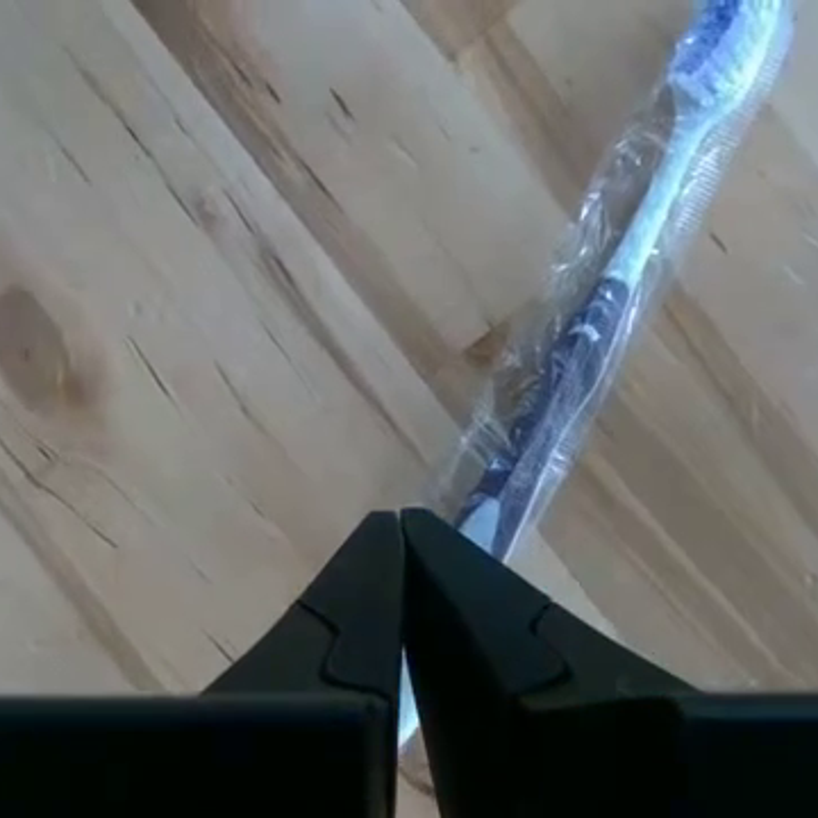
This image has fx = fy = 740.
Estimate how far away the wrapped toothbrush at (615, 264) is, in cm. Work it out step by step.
Real span ≈ 2.1 cm
Opposite edges: (564, 237), (658, 287)
Span in the image = √((658 - 564)² + (287 - 237)²) = 106 px
Depth = focal length · real span / span in the image = 740 · 2.1 / 106 = 14.7 cm
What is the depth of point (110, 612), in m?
0.164
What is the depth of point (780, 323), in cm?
14.3
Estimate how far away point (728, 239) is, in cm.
14.4
